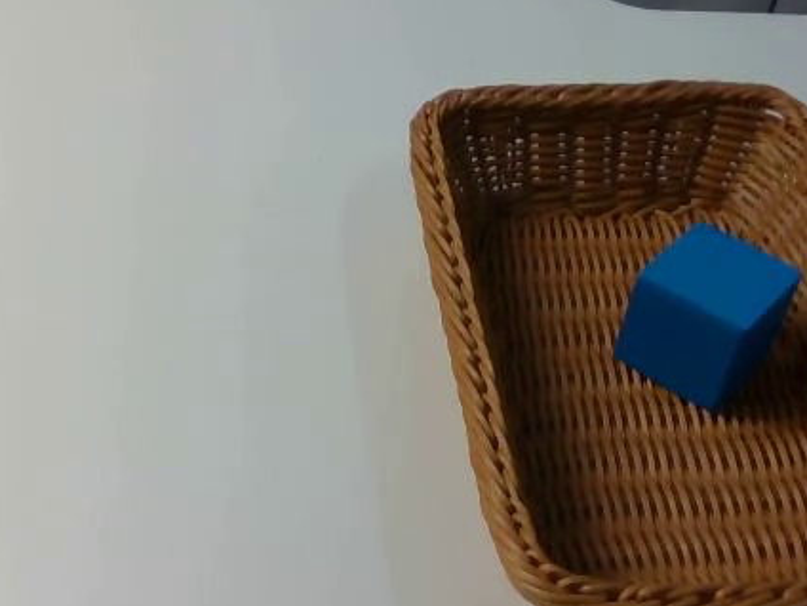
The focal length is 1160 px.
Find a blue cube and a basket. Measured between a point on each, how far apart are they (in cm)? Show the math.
Blue cube: at (705, 313), depth ≈ 48.1 cm
Basket: at (463, 349), depth ≈ 46.6 cm
Offset across the image ≈ 10.1 cm
Depth offset = 48.1 - 46.6 = 1.5 cm
Total distance = sqrt(offset across the image^2 + depth offset^2) = sqrt(10.1^2 + 1.5^2) = 10.2 cm
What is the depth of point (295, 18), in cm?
73.1
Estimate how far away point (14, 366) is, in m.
0.531
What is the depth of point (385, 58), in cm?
70.6
